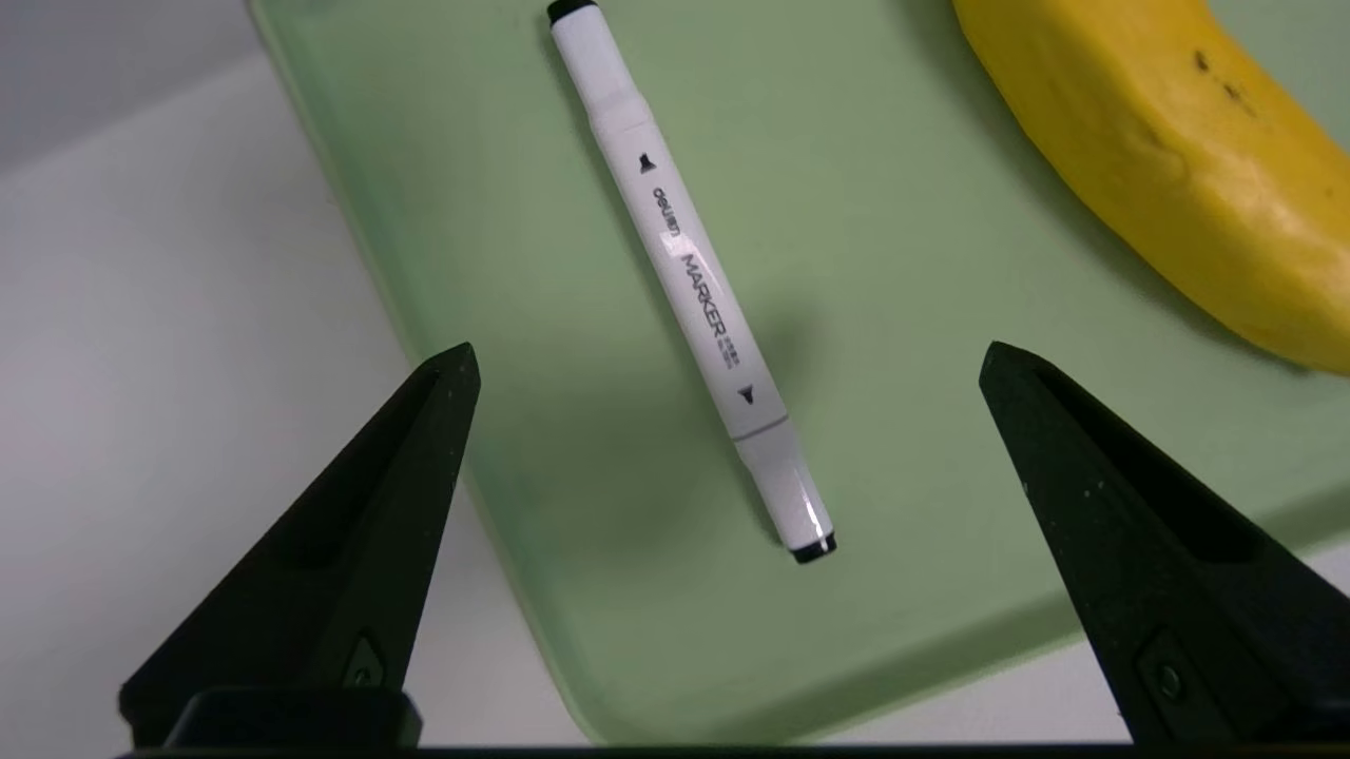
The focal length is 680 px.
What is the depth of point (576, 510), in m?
0.189
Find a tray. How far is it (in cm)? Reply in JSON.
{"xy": [911, 246], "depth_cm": 17.9}
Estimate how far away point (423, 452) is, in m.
0.097
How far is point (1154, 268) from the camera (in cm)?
16.6
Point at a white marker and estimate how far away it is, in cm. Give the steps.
Pixel: (752, 409)
Edge pixels: (665, 289), (719, 264)
Apparent size = √((719 − 665)² + (289 − 264)²) = 60 px
Actual size ≈ 1.5 cm
Distance from the camera = focal length × actual size ÷ apparent size = 680 × 1.5 ÷ 60 = 17.0 cm
